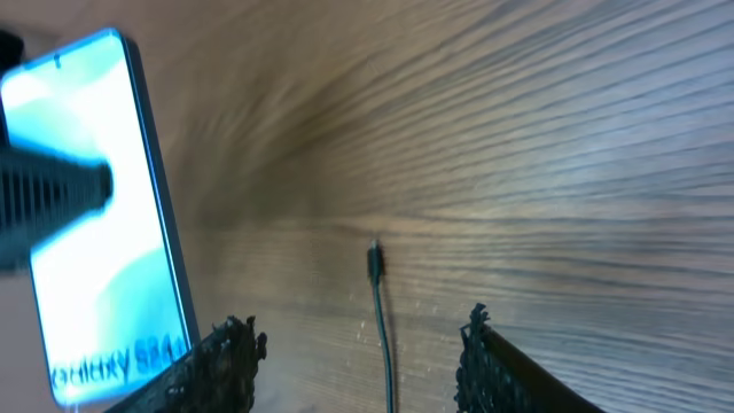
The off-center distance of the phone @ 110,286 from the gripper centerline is 107 millimetres left.
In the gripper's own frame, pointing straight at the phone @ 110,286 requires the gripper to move down.
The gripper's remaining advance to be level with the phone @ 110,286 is 55 millimetres.
